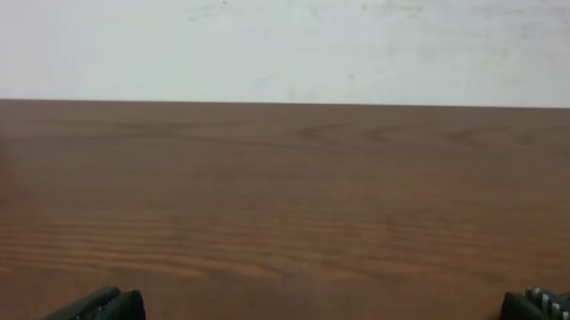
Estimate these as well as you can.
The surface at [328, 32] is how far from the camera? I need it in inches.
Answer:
21.7
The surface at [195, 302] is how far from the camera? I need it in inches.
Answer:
11.9
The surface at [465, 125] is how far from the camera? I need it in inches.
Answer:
21.0
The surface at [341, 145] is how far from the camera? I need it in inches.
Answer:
19.6
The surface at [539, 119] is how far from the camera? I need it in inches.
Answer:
21.3
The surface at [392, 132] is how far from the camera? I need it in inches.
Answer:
20.6
